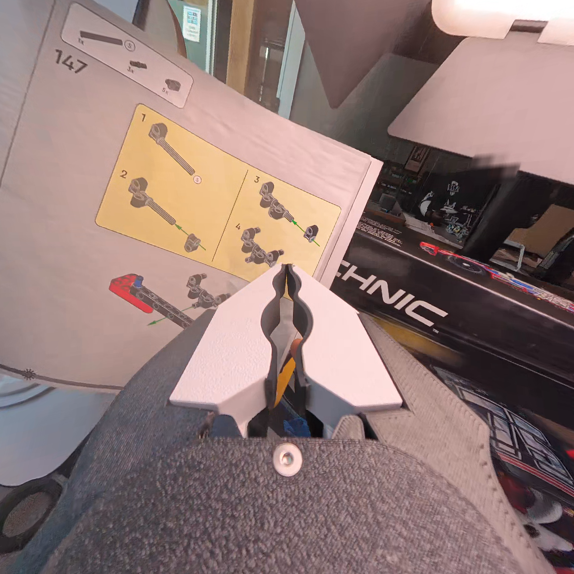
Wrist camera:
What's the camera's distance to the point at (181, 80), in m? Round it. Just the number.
0.13
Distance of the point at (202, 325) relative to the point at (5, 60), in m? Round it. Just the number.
0.15
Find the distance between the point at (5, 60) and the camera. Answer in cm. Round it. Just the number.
11
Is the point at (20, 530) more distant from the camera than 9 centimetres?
yes
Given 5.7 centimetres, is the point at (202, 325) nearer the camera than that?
no
